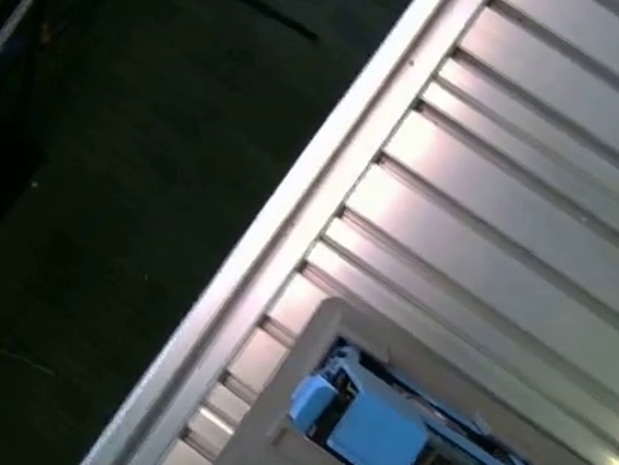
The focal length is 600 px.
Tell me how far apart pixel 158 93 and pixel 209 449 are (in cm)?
90.9

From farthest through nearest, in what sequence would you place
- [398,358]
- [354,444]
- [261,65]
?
[261,65] → [398,358] → [354,444]

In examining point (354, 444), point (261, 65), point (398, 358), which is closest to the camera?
point (354, 444)

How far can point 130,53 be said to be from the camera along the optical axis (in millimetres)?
1145

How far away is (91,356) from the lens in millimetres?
1138

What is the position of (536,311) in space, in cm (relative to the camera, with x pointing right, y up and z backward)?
(13.0, -4.5, -33.7)

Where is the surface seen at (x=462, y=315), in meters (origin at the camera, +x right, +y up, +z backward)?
(0.088, -0.048, -0.340)

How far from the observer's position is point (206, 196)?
3.667ft

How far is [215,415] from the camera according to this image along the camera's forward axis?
0.343 m

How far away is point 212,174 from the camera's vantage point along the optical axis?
1118 millimetres

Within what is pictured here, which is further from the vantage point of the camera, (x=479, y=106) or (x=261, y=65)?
(x=261, y=65)

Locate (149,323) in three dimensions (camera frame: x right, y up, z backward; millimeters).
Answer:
(-295, -167, -1125)

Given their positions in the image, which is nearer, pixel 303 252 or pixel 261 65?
pixel 303 252

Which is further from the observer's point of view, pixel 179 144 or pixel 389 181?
pixel 179 144

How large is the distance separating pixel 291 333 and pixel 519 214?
0.148 meters

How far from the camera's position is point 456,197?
34.1 cm

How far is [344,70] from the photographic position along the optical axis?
110.2 centimetres

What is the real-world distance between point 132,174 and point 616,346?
3.163ft

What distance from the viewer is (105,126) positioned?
1.144 m

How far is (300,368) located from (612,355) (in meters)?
0.179

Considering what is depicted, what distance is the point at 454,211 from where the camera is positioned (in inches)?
13.47

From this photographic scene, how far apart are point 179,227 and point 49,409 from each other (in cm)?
42.0

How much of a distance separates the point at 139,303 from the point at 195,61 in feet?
1.522
